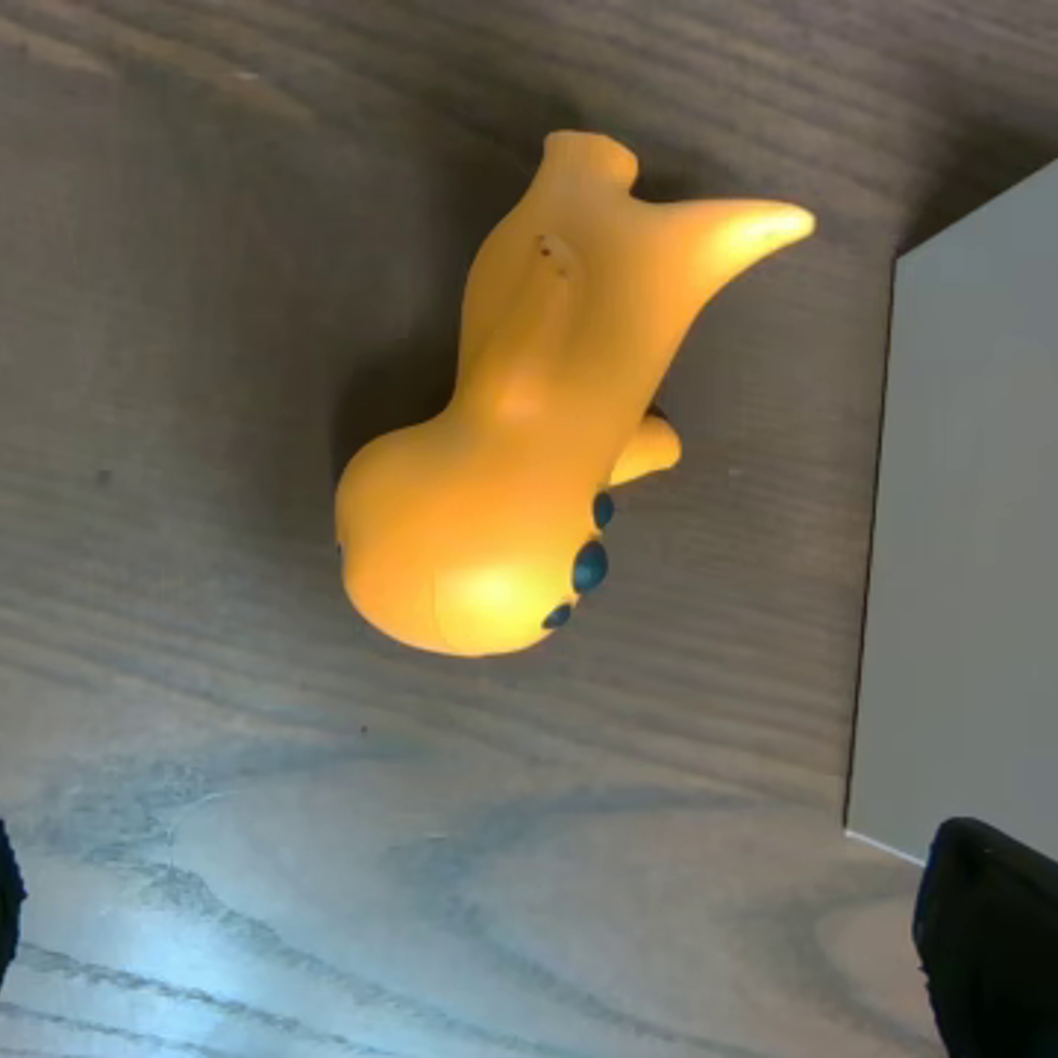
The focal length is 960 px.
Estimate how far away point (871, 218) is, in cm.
31.2
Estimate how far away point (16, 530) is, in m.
0.269
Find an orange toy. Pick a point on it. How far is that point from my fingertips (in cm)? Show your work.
Where the fingertips would meet: pixel (444, 867), depth ≈ 9.5 cm
Orange toy: pixel (477, 509), depth ≈ 22.3 cm
Forward = object depth - fingertip depth = 22.3 - 9.5 = 12.8 cm
Right of the fingertips ≈ 0.6 cm
Down from the fingertips ≈ -3.8 cm
Straight-line distance = √(forward² + right² + down²) = √(12.8² + 0.6² + (-3.8)²) = 13.4 cm
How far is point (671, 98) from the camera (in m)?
0.307
